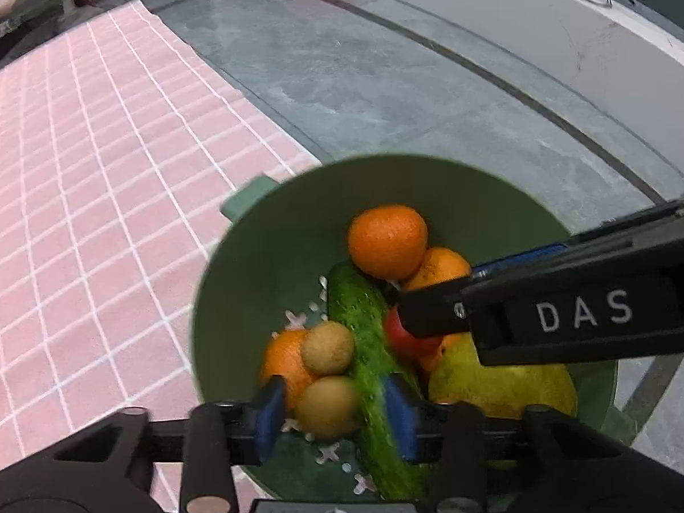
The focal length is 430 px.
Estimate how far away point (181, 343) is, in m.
0.263
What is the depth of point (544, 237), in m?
0.213
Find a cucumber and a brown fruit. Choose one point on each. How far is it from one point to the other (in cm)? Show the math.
Cucumber: pixel (362, 313), depth ≈ 21.7 cm
Brown fruit: pixel (328, 407), depth ≈ 18.3 cm
Offset in the image plane ≈ 4.3 cm
Depth offset = 21.7 − 18.3 = 3.4 cm
Total distance = √(offset in the image plane² + depth offset²) = √(4.3² + 3.4²) = 5.5 cm
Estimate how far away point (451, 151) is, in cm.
96.4
